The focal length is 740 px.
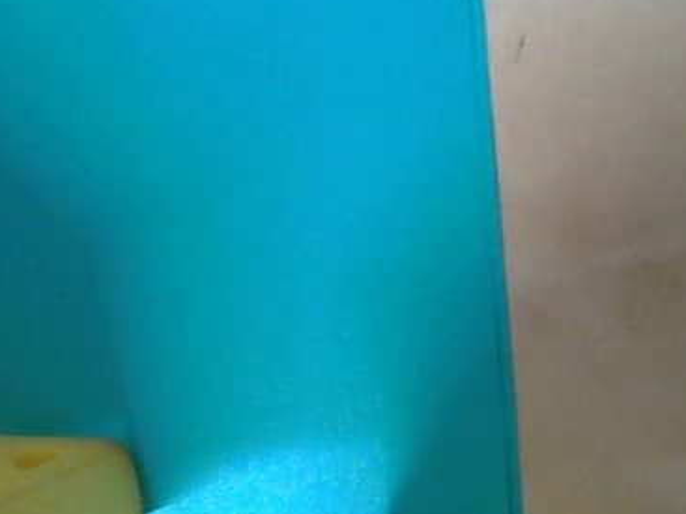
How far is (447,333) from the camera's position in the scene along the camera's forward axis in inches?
2.91

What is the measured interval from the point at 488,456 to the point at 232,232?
37 millimetres

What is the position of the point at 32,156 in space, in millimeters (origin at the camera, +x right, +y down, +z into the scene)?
(-38, -12, 94)

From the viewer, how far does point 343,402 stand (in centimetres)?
8.4

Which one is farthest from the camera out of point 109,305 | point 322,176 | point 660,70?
point 109,305

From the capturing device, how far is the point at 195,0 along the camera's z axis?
7.7 centimetres

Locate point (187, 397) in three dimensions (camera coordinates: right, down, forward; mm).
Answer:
(-20, 18, 96)

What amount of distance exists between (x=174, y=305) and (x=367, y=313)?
0.027 metres

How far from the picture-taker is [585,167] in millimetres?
60

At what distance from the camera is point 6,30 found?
0.293 feet

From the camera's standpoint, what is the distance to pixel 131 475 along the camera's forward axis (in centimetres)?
10.1

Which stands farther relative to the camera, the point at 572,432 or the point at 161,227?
the point at 161,227

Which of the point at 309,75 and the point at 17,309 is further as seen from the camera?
the point at 17,309

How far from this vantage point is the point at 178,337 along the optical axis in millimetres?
93

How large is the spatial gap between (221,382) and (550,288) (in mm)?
45

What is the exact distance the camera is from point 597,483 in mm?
67

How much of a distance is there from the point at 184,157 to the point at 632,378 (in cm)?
5.3

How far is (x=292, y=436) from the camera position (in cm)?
9.0

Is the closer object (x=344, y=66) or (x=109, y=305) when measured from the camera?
(x=344, y=66)

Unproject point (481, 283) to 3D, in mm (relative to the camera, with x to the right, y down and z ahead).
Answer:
(13, 3, 70)

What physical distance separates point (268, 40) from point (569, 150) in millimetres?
32

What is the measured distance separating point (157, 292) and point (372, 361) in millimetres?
30

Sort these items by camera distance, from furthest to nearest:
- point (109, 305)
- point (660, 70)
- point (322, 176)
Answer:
point (109, 305) → point (322, 176) → point (660, 70)
